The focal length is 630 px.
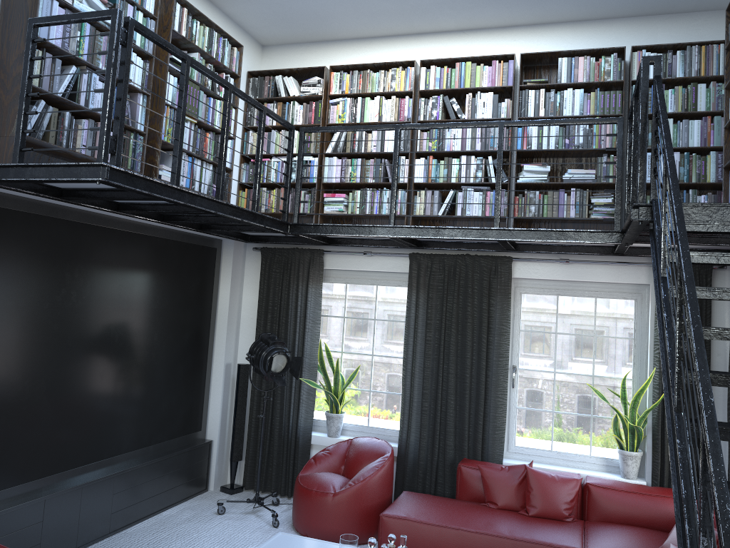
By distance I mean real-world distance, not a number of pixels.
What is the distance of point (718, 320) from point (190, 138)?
449 cm

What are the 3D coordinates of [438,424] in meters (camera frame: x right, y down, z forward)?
(0.65, 1.55, 5.58)

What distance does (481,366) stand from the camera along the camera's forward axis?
549cm

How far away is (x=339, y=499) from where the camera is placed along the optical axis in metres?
4.93

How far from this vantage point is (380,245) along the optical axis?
19.6 ft

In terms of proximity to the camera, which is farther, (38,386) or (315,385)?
(315,385)

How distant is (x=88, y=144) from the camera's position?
160 inches

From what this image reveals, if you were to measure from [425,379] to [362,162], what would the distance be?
2081mm

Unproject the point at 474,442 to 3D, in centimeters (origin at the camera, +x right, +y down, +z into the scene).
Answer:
(95, 168, 548)

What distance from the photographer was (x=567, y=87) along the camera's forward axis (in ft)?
17.9

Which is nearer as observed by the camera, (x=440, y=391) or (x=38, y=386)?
(x=38, y=386)

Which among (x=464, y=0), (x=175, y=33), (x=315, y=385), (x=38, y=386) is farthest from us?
(x=315, y=385)

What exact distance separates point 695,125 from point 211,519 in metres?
5.10

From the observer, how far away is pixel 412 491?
529 centimetres

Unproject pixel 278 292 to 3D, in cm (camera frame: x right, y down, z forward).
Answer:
(-86, 43, 627)

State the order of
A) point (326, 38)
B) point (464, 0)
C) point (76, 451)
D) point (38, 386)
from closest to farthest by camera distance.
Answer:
point (38, 386), point (76, 451), point (464, 0), point (326, 38)

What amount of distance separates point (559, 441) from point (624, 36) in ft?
11.7

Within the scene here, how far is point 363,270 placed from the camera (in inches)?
245

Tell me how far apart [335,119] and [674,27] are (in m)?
3.08

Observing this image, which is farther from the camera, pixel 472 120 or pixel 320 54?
pixel 320 54

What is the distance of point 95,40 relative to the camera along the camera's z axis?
161 inches

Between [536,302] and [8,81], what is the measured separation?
4.38m

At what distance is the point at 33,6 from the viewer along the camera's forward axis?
363cm
